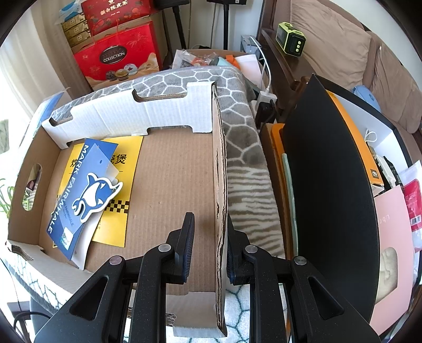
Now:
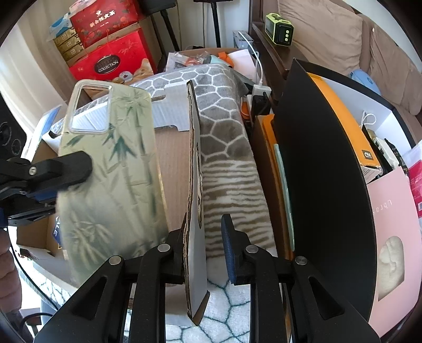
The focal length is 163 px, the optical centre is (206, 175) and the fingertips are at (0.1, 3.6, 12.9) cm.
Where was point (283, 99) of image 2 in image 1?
[296, 111]
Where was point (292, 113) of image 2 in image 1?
[303, 125]
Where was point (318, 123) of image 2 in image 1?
[333, 140]
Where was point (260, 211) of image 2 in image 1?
[273, 219]
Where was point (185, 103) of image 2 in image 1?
[206, 105]
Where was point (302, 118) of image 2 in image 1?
[316, 133]
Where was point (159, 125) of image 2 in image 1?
[173, 124]
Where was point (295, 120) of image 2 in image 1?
[308, 133]
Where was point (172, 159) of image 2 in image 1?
[186, 161]
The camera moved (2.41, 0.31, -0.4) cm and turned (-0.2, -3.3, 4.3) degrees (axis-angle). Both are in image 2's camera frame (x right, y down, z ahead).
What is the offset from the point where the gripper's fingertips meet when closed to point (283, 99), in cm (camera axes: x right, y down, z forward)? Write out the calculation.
Match in image 1: (296, 111)
Lens distortion: too large to triangulate
Estimated depth ≈ 18.2 cm
Right of the camera ≈ 10.2 cm
Down from the camera ≈ -10.0 cm
Offset = (right, down, depth) - fingertips = (10.2, -10.0, 18.2) - (0.1, 3.6, 12.9) = (10.1, -13.6, 5.3) cm
If I closed now, would that point be between the fingertips? no
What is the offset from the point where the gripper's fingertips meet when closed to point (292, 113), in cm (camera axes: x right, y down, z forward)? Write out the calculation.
Match in image 1: (303, 125)
Lens distortion: too large to triangulate
Estimated depth ≈ 16.4 cm
Right of the camera ≈ 10.1 cm
Down from the camera ≈ -7.3 cm
Offset = (right, down, depth) - fingertips = (10.1, -7.3, 16.4) - (0.1, 3.6, 12.9) = (10.0, -10.9, 3.5) cm
If I closed now, would that point be between the fingertips? no
